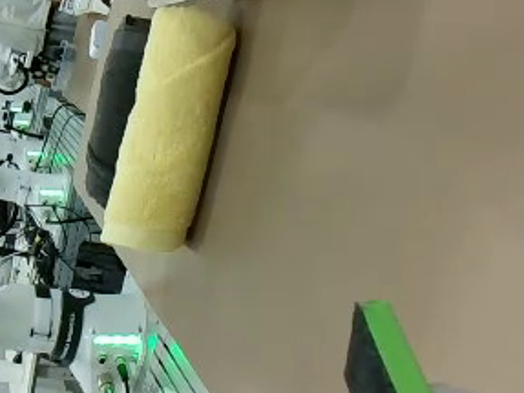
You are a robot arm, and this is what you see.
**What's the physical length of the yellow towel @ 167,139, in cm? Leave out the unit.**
20.9

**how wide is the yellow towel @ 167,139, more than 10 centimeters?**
no

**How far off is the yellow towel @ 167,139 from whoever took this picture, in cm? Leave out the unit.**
55.6

